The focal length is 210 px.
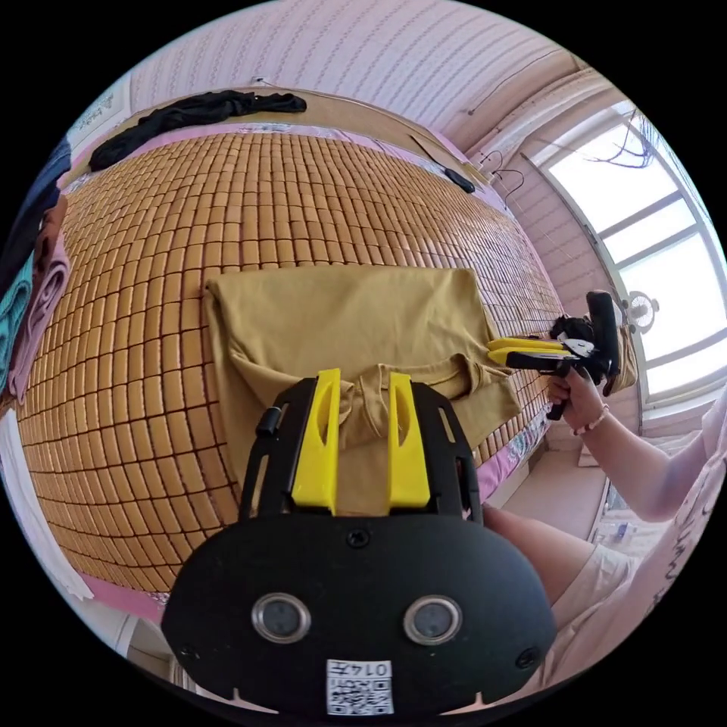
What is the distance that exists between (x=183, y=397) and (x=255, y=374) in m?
0.089

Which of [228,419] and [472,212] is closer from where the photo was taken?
[228,419]

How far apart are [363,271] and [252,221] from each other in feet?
0.643

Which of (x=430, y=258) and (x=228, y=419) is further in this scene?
(x=430, y=258)

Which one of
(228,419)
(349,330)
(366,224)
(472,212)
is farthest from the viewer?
(472,212)

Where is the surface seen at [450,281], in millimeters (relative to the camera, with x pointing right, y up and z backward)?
(171, 181, -390)

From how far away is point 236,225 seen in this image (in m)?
0.239

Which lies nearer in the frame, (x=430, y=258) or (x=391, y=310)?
(x=391, y=310)

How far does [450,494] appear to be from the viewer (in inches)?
2.38

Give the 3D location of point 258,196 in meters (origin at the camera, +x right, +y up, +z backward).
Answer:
(-0.187, 0.301, -0.265)

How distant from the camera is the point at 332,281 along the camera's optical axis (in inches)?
11.28

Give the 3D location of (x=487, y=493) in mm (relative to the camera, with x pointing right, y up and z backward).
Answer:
(236, -240, -336)

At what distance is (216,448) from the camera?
0.593 ft

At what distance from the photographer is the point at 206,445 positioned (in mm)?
176

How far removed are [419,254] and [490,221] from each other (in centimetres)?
62.1

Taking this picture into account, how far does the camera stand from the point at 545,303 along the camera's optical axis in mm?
711

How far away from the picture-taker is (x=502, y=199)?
36.91 inches

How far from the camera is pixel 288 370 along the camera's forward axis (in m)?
0.233

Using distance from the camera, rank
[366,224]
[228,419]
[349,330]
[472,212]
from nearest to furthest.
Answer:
[228,419], [349,330], [366,224], [472,212]

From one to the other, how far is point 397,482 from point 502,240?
977 millimetres

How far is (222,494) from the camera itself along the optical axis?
0.170 meters

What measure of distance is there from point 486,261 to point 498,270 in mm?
63

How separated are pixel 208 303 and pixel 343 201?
320mm
